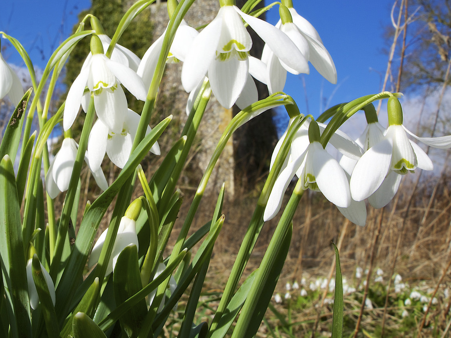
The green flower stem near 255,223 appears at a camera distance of 22.3 cm.
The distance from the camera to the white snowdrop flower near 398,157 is 20.2 cm.
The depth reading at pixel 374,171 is 19.5 cm.
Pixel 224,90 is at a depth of 20.5 cm.
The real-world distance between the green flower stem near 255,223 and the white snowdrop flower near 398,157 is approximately 5.1 cm.
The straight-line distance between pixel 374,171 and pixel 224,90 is 5.0 cm.
